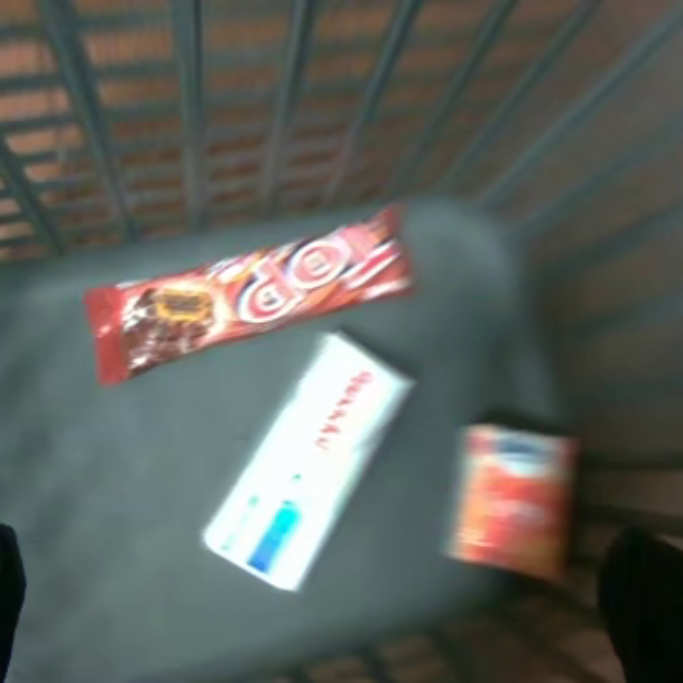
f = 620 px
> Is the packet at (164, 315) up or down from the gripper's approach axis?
down
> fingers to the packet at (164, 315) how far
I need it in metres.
~0.241 m
